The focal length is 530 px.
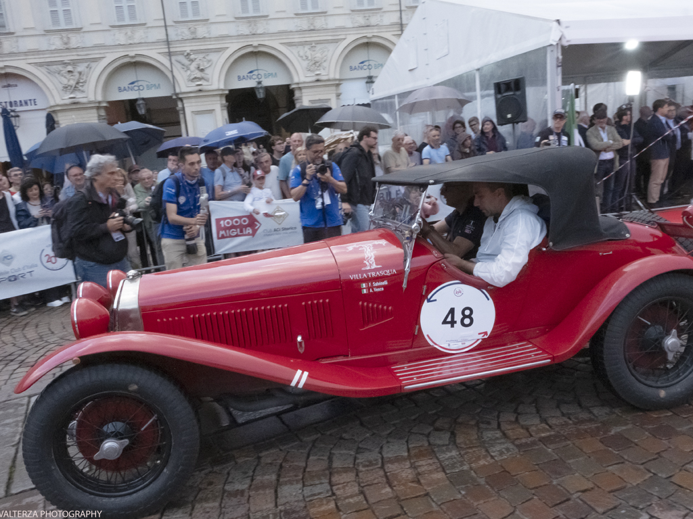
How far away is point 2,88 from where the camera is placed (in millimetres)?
18072

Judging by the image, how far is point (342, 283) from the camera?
10.1ft

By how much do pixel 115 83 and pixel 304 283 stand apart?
1853 centimetres

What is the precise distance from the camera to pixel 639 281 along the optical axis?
3085mm

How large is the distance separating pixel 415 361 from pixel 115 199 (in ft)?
10.6

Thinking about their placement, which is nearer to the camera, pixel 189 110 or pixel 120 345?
pixel 120 345

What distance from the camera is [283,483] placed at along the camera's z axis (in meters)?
2.90

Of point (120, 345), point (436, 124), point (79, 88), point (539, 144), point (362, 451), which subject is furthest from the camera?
point (79, 88)

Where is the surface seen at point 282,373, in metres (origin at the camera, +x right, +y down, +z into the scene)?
(-0.33, 0.59, 2.76)

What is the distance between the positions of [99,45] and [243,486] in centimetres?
1893

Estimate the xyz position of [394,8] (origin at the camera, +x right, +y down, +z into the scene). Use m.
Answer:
(1.77, -9.19, 19.36)

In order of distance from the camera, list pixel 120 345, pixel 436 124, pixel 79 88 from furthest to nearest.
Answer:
1. pixel 79 88
2. pixel 436 124
3. pixel 120 345

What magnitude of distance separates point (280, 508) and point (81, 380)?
1.18 m

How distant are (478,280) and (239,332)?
1.42 meters

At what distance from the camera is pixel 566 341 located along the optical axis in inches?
122

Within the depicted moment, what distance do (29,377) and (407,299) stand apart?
2.01 m

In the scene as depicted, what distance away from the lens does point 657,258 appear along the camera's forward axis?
3.18m

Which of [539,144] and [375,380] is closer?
[375,380]

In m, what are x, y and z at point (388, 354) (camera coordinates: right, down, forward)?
(0.25, 0.57, 3.19)

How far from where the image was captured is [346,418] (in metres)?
3.53

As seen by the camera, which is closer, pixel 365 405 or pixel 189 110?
pixel 365 405

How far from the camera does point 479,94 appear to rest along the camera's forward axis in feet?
31.2

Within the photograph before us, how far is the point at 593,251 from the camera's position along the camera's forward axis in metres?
3.27
